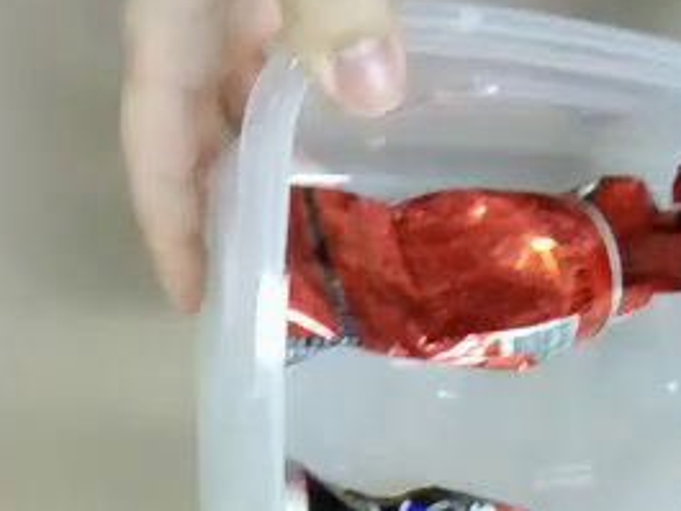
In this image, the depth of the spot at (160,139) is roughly 23.8cm.
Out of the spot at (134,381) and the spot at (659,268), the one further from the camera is the spot at (134,381).
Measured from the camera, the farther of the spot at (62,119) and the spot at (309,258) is the spot at (62,119).
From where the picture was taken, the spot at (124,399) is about 41.0cm away.
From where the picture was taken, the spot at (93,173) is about 40.9cm away.
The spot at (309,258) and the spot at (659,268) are 10.7cm apart.
